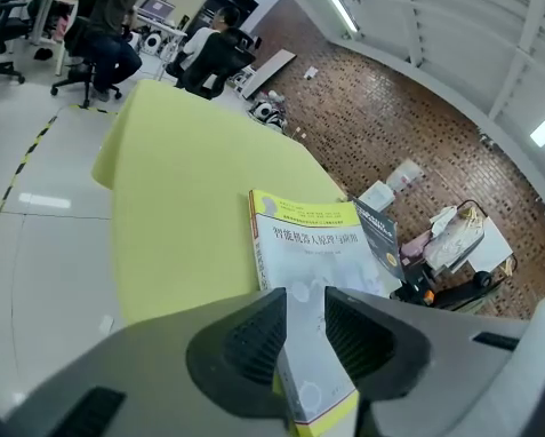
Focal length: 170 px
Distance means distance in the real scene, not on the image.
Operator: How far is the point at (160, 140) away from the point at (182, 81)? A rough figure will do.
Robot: 178 cm
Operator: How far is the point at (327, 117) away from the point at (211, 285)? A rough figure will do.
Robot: 356 cm
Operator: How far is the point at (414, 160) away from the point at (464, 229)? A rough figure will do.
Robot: 120 cm
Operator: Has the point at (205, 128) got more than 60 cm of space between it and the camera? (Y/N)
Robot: N
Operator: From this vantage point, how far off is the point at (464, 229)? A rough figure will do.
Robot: 119 cm
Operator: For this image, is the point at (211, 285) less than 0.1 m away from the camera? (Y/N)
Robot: N
